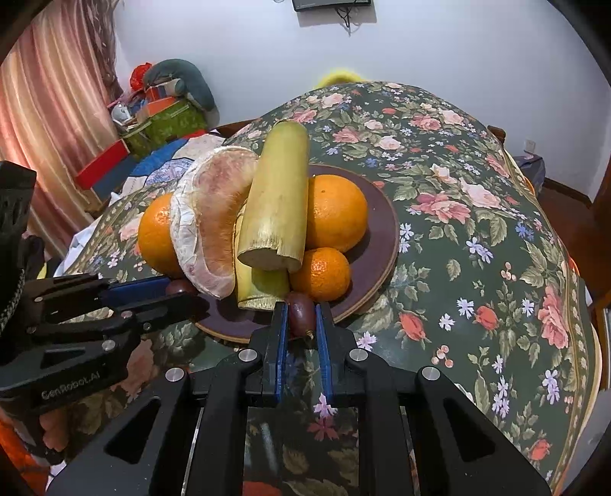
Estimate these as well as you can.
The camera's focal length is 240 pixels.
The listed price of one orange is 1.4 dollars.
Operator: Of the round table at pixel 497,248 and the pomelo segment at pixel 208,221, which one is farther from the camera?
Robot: The round table
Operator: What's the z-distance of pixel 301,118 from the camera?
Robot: 43.5 cm
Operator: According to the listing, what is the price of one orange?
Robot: 1.4 dollars
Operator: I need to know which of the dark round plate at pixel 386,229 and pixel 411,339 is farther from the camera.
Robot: The dark round plate at pixel 386,229
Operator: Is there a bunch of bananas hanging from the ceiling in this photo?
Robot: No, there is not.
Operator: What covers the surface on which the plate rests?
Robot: The plate rests on a table covered with a dark green floral cloth.
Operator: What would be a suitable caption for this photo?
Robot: A robotic gripper reaches toward a plate of assorted fruit on a floral tablecloth.
